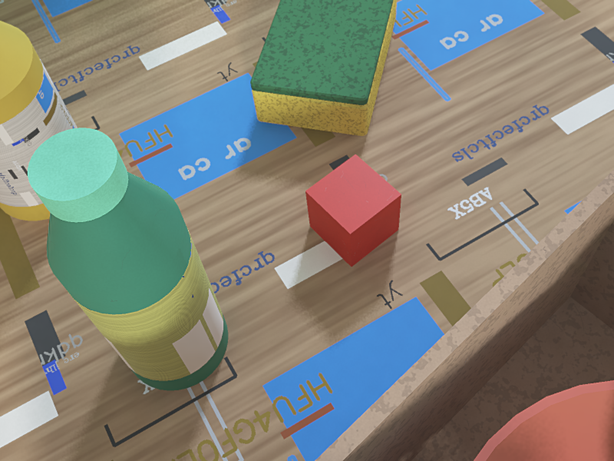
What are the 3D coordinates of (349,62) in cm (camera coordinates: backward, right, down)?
(-41.0, 2.5, -9.7)

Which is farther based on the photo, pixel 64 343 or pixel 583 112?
pixel 583 112

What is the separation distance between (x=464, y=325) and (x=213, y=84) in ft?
0.921

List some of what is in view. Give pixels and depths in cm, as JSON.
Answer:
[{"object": "cube", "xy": [354, 210], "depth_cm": 35.7}]

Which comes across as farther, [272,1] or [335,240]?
[272,1]

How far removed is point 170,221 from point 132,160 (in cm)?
17.5

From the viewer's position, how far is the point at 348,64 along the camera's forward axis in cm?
40.9

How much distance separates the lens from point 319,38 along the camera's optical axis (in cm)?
42.2

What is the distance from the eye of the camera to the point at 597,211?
0.832ft

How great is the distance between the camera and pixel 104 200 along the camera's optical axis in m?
0.234

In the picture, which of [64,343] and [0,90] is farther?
[64,343]

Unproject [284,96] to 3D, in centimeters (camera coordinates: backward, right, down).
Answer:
(-41.0, -1.3, -7.8)

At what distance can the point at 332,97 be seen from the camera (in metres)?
0.399

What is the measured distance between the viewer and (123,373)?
35.7cm

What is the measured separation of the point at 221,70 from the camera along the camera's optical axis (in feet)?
1.514

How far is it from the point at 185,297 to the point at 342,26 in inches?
8.48

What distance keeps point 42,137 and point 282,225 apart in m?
0.135

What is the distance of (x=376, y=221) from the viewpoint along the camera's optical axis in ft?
1.186
